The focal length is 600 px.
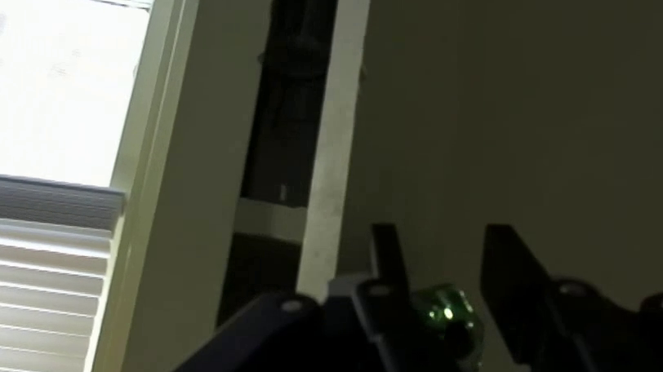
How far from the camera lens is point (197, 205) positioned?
13.19 inches

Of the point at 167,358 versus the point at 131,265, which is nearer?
the point at 167,358

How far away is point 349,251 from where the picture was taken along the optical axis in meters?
0.180

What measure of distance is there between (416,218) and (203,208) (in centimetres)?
17.5

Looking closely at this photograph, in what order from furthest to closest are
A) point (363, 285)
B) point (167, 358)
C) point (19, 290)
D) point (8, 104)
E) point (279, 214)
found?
point (8, 104)
point (19, 290)
point (279, 214)
point (167, 358)
point (363, 285)

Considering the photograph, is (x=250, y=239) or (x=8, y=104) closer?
(x=250, y=239)

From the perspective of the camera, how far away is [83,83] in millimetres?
766

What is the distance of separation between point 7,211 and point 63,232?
2.39 inches

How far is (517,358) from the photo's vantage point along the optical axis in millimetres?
142

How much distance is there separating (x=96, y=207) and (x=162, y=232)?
1.174 feet

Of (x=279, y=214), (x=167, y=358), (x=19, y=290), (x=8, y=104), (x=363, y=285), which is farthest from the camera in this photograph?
(x=8, y=104)

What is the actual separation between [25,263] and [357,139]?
0.556m

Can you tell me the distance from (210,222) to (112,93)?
501mm

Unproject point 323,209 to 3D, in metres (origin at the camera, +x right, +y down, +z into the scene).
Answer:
(-0.002, 0.007, 0.187)

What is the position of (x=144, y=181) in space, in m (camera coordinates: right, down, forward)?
(-0.214, -0.005, 0.683)

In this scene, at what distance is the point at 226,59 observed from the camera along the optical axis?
362 millimetres

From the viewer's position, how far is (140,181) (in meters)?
0.683

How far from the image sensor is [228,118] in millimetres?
352

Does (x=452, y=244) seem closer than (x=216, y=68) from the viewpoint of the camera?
Yes

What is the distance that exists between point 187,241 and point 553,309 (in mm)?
243

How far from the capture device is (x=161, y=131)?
70.2cm

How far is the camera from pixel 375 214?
0.611 feet

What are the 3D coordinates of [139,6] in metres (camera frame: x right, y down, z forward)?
(-0.254, -0.236, 0.797)
